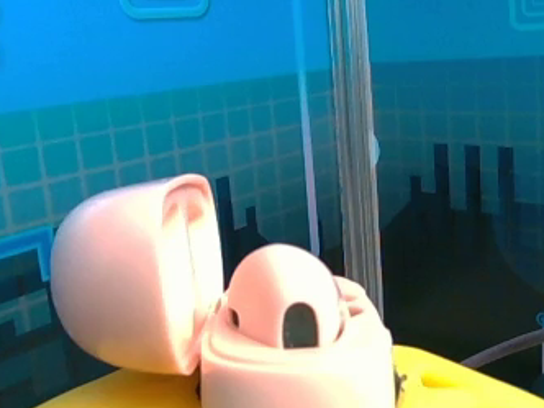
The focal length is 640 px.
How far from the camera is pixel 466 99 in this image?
0.764m

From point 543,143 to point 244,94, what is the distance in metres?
0.348

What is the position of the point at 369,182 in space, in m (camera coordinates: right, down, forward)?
(0.135, -0.030, 0.878)

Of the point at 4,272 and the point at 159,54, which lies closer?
the point at 4,272

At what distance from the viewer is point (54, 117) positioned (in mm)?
584

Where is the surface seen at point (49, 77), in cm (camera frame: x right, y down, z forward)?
(-20.1, -11.5, 57.7)

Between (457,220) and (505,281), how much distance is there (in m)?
0.094

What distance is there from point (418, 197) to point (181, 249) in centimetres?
79.9

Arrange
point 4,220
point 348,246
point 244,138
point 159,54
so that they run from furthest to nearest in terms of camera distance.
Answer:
point 348,246 > point 244,138 > point 159,54 > point 4,220

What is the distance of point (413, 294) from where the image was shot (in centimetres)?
89.5

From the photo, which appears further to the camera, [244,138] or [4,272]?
[244,138]

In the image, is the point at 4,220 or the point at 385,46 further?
the point at 385,46

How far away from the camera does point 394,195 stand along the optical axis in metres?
0.874

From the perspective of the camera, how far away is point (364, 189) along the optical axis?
0.882 m

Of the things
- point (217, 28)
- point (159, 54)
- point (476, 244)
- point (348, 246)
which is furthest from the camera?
point (348, 246)

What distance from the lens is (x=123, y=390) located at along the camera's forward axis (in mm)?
78

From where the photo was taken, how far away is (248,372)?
2.50 inches

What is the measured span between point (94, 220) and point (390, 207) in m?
0.827

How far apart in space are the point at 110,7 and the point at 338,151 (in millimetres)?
383

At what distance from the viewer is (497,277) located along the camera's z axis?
79.7 centimetres

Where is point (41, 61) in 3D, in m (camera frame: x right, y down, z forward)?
(-0.206, -0.128, 0.569)

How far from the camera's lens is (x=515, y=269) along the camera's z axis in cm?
77.9
